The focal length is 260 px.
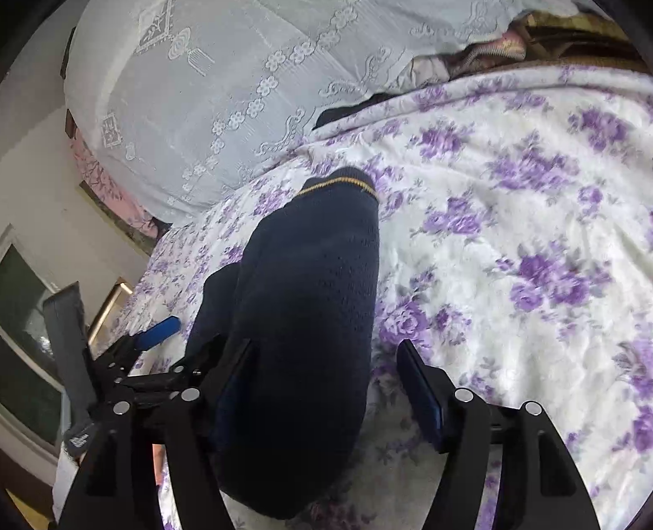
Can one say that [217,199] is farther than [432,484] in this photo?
Yes

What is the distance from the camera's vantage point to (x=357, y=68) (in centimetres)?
35.8

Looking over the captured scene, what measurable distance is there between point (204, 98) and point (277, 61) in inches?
8.31

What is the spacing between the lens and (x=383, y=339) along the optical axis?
0.421 feet

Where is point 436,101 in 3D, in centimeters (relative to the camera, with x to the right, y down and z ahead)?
(11.8, -18.0, 21.9)

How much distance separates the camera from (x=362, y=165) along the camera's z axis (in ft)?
0.84

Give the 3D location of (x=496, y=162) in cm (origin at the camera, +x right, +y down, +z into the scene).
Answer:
(12.4, -7.8, 14.8)

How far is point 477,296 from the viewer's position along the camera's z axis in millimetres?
108

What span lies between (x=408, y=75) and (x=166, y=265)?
778 mm

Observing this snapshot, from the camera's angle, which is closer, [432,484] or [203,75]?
[432,484]

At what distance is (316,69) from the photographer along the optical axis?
0.39m

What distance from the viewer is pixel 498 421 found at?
57mm

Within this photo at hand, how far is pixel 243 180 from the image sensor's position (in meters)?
0.65

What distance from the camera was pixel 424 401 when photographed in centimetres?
7.6

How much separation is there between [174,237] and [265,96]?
66.8 cm

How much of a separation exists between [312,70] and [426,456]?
1.812 ft

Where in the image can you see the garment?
[307, 307]

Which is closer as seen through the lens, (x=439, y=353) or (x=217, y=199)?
(x=439, y=353)
